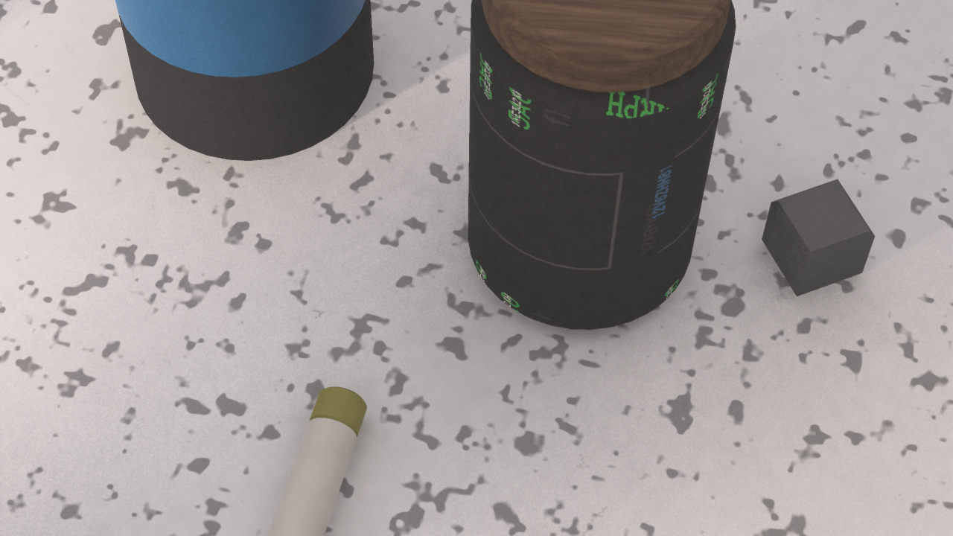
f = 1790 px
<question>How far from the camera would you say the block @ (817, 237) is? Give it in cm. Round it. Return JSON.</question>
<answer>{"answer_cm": 51}</answer>
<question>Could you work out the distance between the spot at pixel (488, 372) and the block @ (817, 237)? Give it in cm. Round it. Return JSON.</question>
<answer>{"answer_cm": 10}</answer>
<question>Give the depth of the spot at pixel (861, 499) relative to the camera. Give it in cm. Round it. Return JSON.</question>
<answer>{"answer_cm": 49}</answer>
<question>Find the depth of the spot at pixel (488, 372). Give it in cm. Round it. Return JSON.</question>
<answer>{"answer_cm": 51}</answer>
